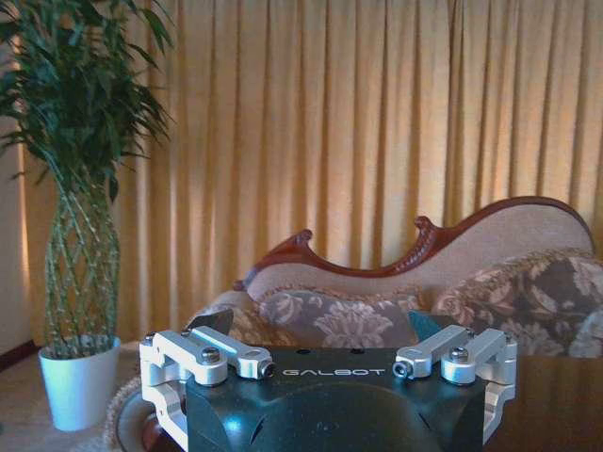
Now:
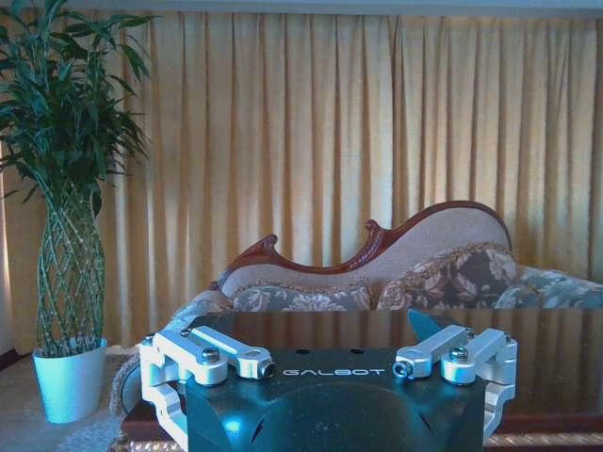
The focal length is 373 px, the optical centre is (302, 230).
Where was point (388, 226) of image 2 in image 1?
[441, 225]
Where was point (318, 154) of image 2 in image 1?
[361, 140]
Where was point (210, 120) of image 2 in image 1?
[240, 99]
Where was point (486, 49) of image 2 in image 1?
[567, 15]
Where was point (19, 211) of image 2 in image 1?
[36, 193]
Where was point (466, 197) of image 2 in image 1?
[533, 193]
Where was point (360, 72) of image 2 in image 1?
[412, 44]
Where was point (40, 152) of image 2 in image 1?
[50, 128]
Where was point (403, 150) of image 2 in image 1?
[459, 136]
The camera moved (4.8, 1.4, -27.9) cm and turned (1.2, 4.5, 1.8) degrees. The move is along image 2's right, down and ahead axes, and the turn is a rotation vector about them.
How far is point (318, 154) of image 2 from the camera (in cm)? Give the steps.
Same point in image 1: (361, 140)
Lens distortion: small
Corrected for the turn = (361, 140) rotated by (-1.2, -4.5, -1.8) degrees = (328, 148)
Parallax in x = 328 − 318 = 10 px
Pixels from centre = 328 − 302 = 26 px
Depth = (focal length × move right − pixels from centre × move ahead) / parallax = (373 × 4.8 − 26 × (-27.9)) / 10 = (1790.4 − (-725.4)) / 10 = 2515.8 / 10 = 251.6 cm
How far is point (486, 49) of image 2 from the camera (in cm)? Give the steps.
Same point in image 1: (567, 15)
Lens distortion: small
Corrected for the turn = (567, 15) rotated by (-1.2, -4.5, -1.8) degrees = (516, 28)
Parallax in x = 516 − 486 = 30 px
Pixels from centre = 516 − 302 = 214 px
Depth = (focal length × move right − pixels from centre × move ahead) / parallax = (373 × 4.8 − 214 × (-27.9)) / 30 = (1790.4 − (-5970.6)) / 30 = 7761 / 30 = 258.7 cm
